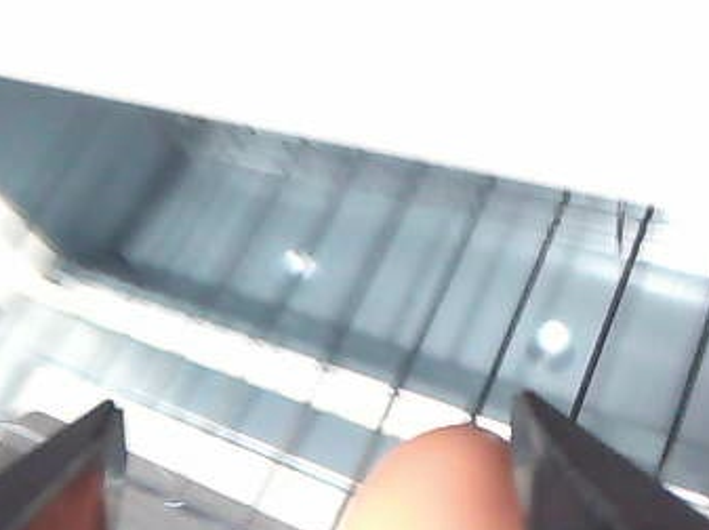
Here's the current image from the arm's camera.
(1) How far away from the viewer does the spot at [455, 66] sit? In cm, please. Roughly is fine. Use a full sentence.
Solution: The depth at the spot at [455, 66] is 13 cm.
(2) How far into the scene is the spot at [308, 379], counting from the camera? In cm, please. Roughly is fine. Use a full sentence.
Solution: The estimated depth of the spot at [308, 379] from the camera is 30 cm.
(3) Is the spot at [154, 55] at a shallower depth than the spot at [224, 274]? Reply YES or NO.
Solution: YES.
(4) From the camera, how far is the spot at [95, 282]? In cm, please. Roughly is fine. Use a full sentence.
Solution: Seen from the camera, the spot at [95, 282] lies at a depth of 34 cm.
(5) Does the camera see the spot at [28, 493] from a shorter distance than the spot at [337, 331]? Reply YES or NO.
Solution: YES.
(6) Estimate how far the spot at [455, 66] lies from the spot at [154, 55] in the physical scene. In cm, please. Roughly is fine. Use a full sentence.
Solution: The distance from the spot at [154, 55] to the spot at [455, 66] is 5 cm.
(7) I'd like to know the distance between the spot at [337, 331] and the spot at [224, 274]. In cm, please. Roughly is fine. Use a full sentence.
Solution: Measured point to point, the spot at [337, 331] and the spot at [224, 274] are 6 cm apart.
